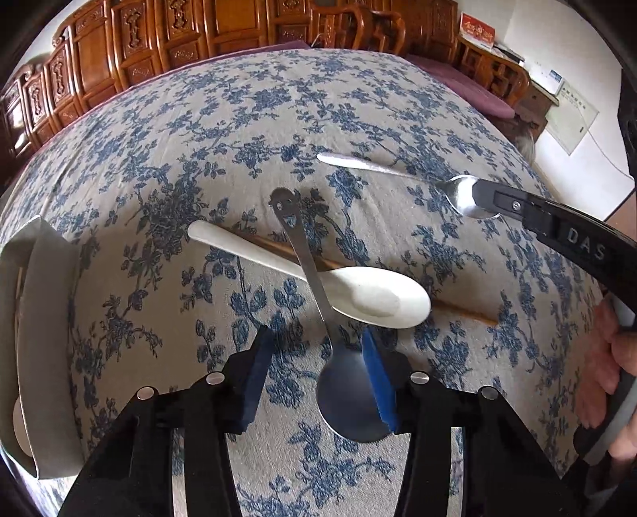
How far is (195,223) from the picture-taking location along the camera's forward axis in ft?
0.488

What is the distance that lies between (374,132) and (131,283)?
0.840ft

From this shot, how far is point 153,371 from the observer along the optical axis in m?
0.113

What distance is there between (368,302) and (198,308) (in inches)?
3.92

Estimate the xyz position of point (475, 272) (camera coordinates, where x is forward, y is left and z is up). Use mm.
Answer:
(154, -116, -1)

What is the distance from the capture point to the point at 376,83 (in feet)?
0.950

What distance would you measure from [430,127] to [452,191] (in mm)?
153

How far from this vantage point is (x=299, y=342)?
0.128 metres

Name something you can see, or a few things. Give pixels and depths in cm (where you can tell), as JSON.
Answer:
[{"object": "blue-flowered tablecloth", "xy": [239, 119], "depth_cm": 21.8}, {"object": "white ceramic soup spoon", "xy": [358, 292], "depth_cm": 13.8}, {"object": "wooden chopstick", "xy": [458, 310], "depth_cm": 14.1}, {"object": "pierced handle", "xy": [305, 259], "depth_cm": 13.9}, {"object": "grey tray", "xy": [44, 338]}]

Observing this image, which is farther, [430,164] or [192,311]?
[430,164]

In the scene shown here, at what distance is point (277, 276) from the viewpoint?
0.144 meters

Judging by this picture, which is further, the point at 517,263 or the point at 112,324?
the point at 517,263

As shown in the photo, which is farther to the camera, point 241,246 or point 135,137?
point 135,137

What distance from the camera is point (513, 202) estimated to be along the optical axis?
0.102 m

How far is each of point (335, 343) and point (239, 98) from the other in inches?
12.13

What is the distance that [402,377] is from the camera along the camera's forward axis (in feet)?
0.253

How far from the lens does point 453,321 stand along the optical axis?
0.137 m

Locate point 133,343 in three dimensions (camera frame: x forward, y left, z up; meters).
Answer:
(0.118, 0.118, -0.047)
